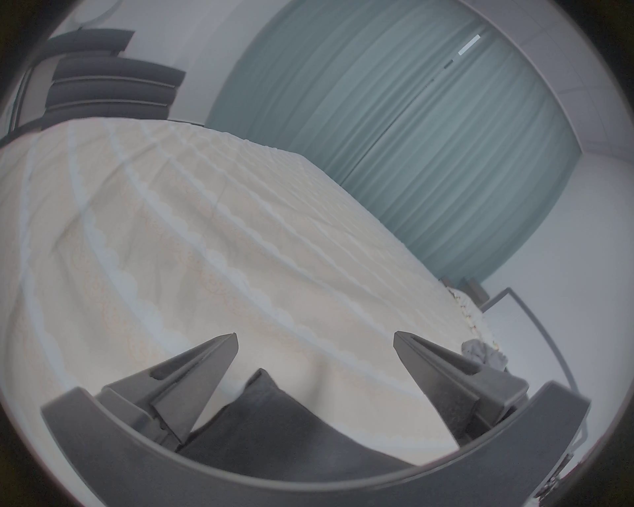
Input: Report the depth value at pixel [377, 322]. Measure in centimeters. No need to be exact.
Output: I'd say 25cm.
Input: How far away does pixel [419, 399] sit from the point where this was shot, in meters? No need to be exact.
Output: Depth: 0.18m.
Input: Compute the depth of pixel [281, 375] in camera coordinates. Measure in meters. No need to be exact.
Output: Estimated at 0.12m.
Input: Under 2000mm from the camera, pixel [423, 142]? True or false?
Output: true
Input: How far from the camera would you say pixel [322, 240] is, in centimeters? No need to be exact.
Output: 33cm from the camera.
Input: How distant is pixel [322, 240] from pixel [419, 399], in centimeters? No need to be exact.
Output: approx 31cm
